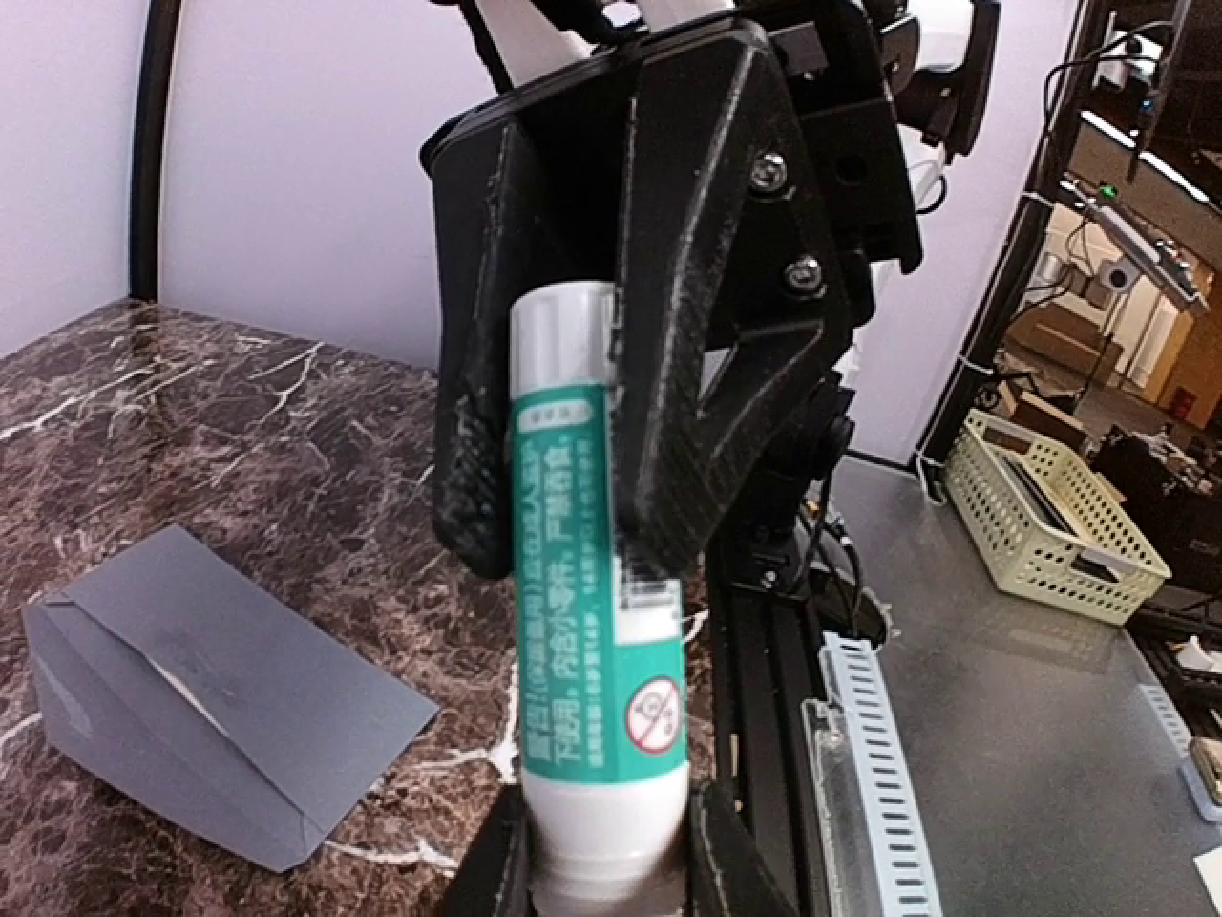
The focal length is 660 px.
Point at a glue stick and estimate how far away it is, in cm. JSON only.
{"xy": [600, 625], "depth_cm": 7.7}
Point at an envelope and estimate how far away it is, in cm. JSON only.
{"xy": [188, 688], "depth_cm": 27.2}
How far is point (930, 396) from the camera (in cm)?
69.1
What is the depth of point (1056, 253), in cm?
58.1
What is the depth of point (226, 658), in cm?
29.7
